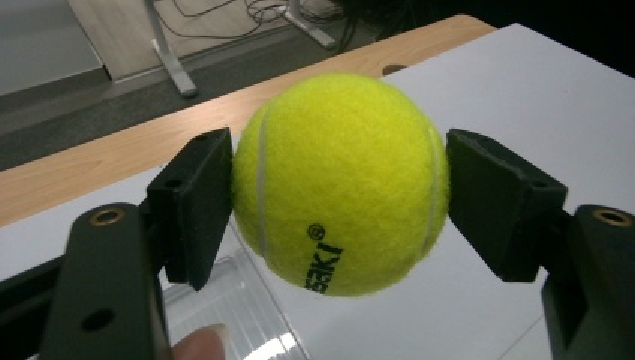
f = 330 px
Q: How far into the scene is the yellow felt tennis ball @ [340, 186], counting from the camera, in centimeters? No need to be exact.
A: Approximately 8 cm.
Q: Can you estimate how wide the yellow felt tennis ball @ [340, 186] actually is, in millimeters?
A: I'd say 66 mm.
